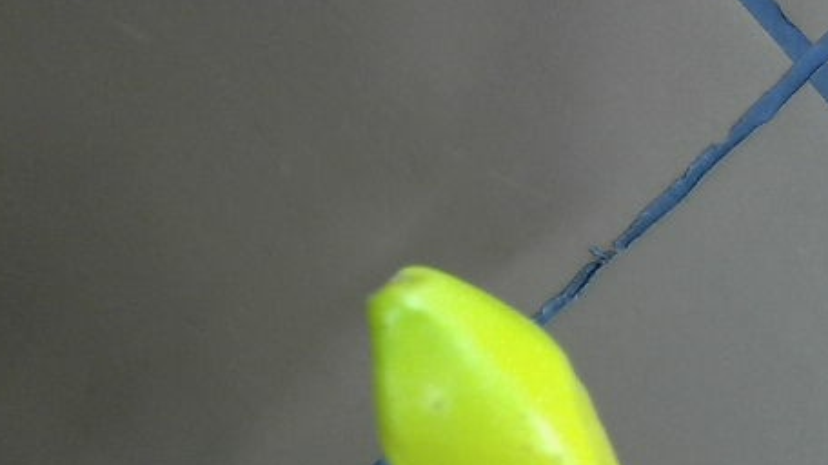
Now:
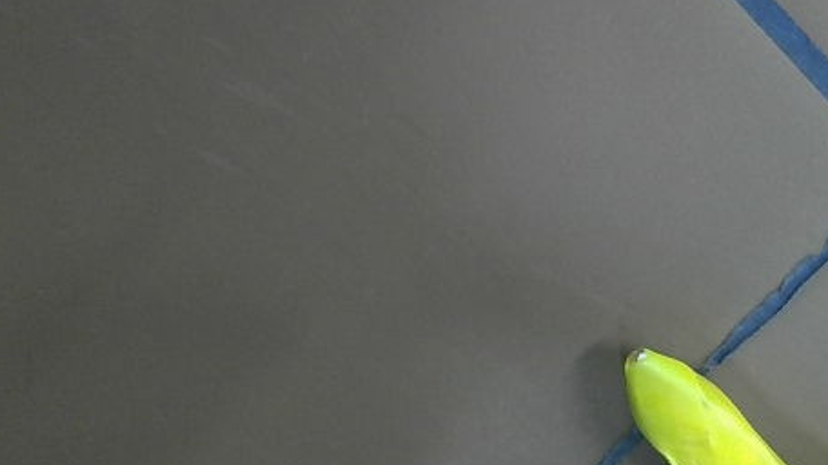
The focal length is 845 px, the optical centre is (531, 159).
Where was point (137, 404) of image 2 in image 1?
[59, 271]
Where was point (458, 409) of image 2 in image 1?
[374, 286]
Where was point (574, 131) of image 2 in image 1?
[487, 15]
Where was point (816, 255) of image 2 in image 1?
[720, 144]
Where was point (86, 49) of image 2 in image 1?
out of view
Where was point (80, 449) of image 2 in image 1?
[4, 315]
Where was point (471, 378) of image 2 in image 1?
[386, 256]
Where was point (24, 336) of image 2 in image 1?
out of view
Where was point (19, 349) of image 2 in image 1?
out of view
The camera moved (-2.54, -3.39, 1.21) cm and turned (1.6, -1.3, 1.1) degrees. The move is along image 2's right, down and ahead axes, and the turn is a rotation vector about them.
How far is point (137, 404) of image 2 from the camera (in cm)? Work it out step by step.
Same point in image 1: (59, 271)
Lens distortion: small
Without the rotation = (59, 271) rotated by (-1.6, 1.3, -1.1) degrees = (84, 302)
Parallax in y = 302 − 404 = -102 px
Pixels from centre = 302 − 159 = 143 px
Depth = (focal length × move down − pixels from centre × move ahead) / parallax = (845 × (-3.39) − 143 × 1.21) / (-102) = (-2864.55 − 173.03) / (-102) = -3037.58 / (-102) = 29.8 cm
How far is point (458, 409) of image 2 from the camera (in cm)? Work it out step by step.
Same point in image 1: (374, 286)
Lens distortion: small
Without the rotation = (374, 286) rotated by (-1.6, 1.3, -1.1) degrees = (396, 313)
Parallax in y = 313 − 409 = -96 px
Pixels from centre = 313 − 159 = 154 px
Depth = (focal length × move down − pixels from centre × move ahead) / parallax = (845 × (-3.39) − 154 × 1.21) / (-96) = (-2864.55 − 186.34) / (-96) = -3050.89 / (-96) = 31.8 cm
